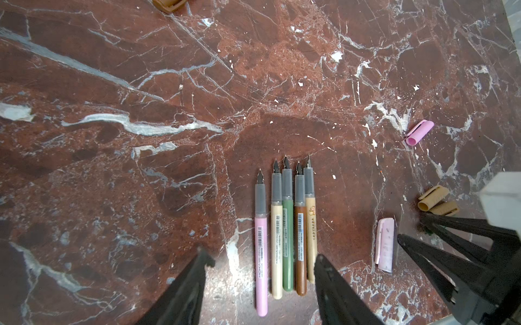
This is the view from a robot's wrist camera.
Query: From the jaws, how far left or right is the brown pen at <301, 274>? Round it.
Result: Right by 4 cm.
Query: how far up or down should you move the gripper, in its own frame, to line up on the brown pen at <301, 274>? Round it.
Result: Down by 9 cm.
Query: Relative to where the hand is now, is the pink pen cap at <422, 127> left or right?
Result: Right.
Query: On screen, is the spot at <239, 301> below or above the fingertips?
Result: Below.
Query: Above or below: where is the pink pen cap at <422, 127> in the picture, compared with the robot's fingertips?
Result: Above.
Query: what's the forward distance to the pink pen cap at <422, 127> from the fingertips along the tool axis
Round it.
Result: Around 20 cm.
